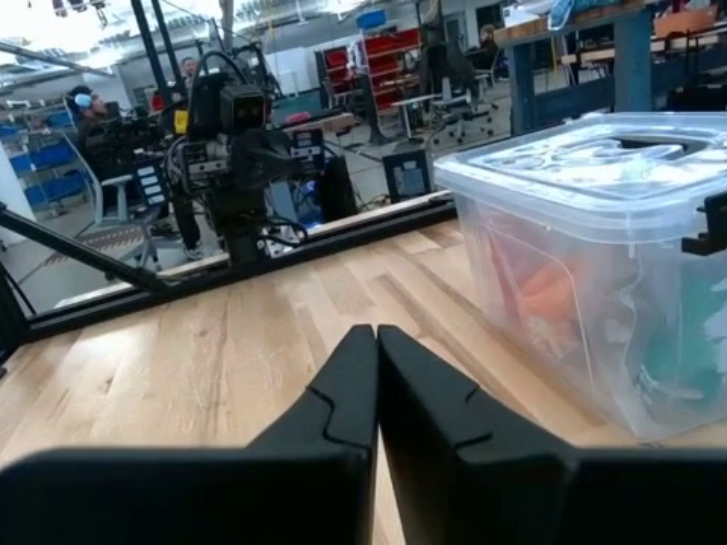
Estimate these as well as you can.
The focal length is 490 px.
est. distance the spot at pixel [155, 196] to the spot at pixel [127, 397] (cm): 196
z offset the spot at pixel [155, 196] from the spot at pixel [359, 407] (cm): 215
camera-nearest of the spot at pixel [38, 158] and the spot at pixel [127, 397]: spot at pixel [127, 397]
the spot at pixel [532, 24] range from camera (cm): 178
less depth (the spot at pixel [446, 112] vs the spot at pixel [717, 361]): spot at pixel [717, 361]
the spot at pixel [359, 407] ↔ the spot at pixel [717, 361] distance (cm): 33
